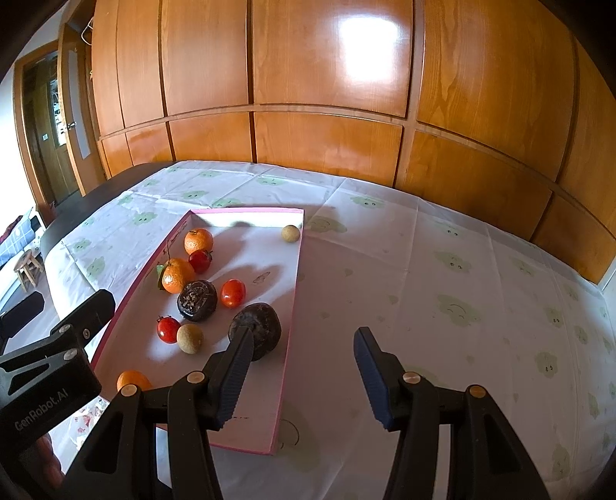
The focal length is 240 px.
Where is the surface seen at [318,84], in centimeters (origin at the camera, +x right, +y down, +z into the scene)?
(3.3, -39.4, 39.1)

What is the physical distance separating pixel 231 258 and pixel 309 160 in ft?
1.172

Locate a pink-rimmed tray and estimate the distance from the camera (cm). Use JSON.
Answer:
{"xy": [268, 381], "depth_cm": 18.2}

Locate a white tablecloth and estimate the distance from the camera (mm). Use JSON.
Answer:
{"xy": [442, 300], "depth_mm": 256}

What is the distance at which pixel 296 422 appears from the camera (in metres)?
0.159

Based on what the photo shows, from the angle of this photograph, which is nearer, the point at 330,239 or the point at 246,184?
the point at 330,239

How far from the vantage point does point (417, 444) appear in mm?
45

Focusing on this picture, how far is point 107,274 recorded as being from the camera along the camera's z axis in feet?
0.888

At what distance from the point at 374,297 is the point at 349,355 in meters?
0.079

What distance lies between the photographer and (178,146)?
2.149 ft

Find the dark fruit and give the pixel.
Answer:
[255, 325]

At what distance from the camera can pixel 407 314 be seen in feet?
0.789

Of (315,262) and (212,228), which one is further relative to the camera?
(212,228)

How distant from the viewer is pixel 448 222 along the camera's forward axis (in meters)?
0.385

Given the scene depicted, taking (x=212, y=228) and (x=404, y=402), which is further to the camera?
(x=212, y=228)

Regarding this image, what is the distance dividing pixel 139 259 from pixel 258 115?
0.436 meters

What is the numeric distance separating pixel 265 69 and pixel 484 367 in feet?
2.223

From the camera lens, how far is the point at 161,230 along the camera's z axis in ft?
1.156

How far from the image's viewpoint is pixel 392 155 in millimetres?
437

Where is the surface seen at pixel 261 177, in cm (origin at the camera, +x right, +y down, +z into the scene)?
(-9.1, -19.9, 48.4)
